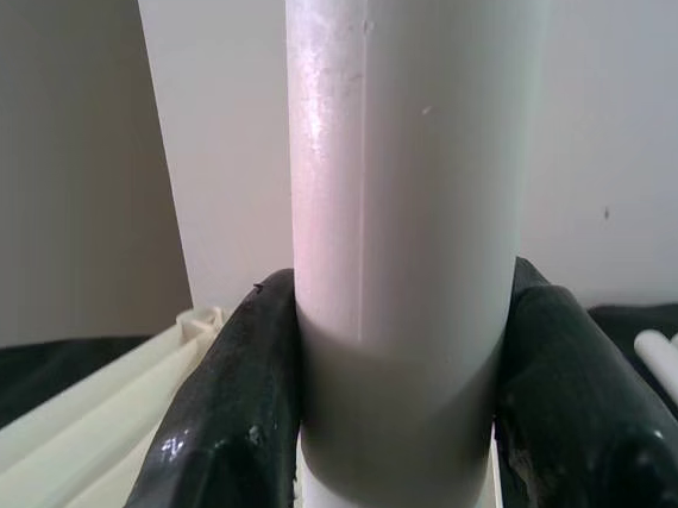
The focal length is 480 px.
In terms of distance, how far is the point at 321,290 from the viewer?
70 millimetres

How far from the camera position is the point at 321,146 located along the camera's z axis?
66 mm

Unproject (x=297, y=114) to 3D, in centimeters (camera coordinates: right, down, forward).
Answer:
(-0.6, -2.0, 7.0)

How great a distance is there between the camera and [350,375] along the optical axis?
71 mm

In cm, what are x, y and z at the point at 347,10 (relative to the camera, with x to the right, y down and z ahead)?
(0.1, -3.1, 5.9)

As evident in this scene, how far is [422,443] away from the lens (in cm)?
7.2

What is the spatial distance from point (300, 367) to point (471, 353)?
0.089ft

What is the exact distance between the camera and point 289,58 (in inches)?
2.80

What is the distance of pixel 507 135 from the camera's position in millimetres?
63

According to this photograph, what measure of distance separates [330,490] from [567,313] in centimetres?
4.8

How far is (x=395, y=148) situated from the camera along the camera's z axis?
6.1cm

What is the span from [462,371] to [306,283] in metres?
0.026

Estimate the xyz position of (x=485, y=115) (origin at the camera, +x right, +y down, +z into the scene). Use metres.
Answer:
(0.019, -0.018, 0.061)

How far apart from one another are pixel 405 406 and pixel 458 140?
38mm

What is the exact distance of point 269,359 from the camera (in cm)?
6.6

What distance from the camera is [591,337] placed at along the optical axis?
6.4 cm

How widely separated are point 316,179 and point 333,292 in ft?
0.053
